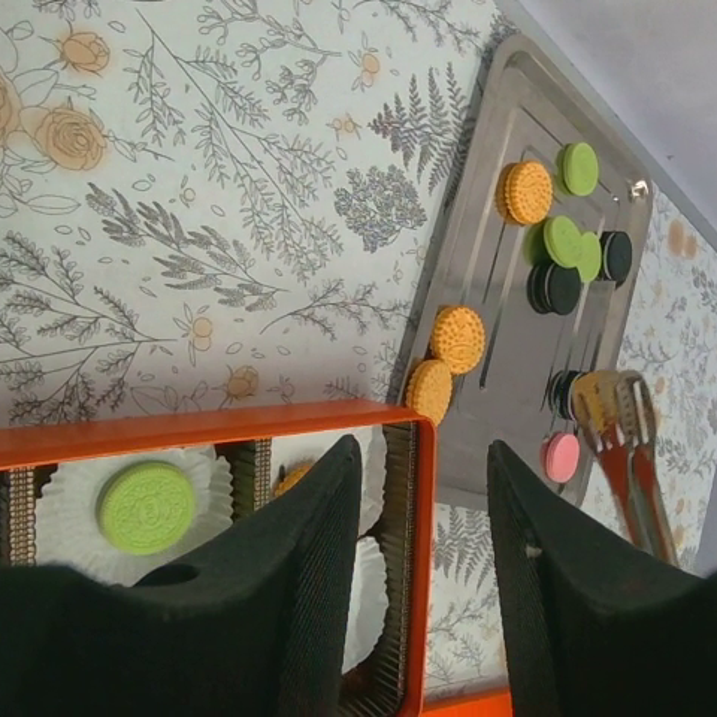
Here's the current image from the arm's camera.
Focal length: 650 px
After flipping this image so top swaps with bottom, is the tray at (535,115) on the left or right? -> Right.
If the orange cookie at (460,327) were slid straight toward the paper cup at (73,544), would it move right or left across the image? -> Left.
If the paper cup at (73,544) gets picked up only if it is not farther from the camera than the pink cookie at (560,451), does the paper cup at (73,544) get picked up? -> Yes.
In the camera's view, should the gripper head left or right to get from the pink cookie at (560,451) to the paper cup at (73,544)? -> Left.
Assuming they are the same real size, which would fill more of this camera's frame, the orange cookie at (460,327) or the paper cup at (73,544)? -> The paper cup.
